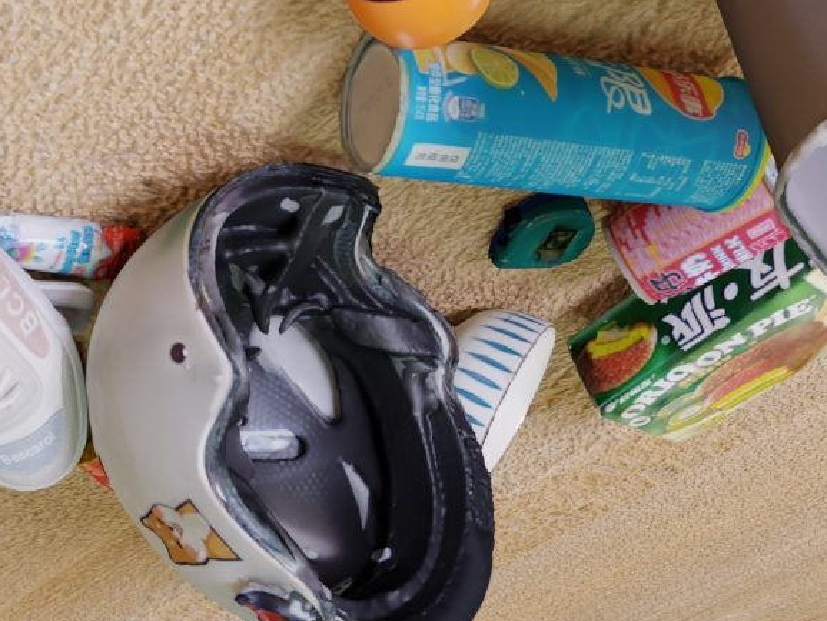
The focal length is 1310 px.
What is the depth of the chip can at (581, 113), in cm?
65.6
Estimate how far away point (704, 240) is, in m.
0.717
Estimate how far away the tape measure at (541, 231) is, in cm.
77.0
